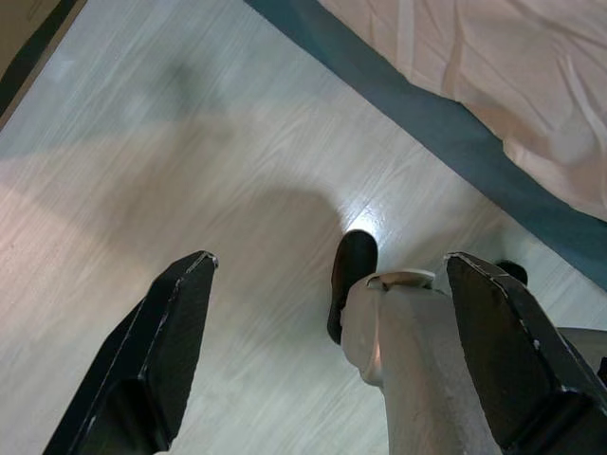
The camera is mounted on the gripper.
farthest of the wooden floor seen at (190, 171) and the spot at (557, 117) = the wooden floor seen at (190, 171)
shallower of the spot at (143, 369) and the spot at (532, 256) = the spot at (143, 369)
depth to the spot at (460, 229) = 0.622 m
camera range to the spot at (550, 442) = 0.071 m
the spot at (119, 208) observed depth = 0.616 m
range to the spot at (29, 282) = 0.619 m
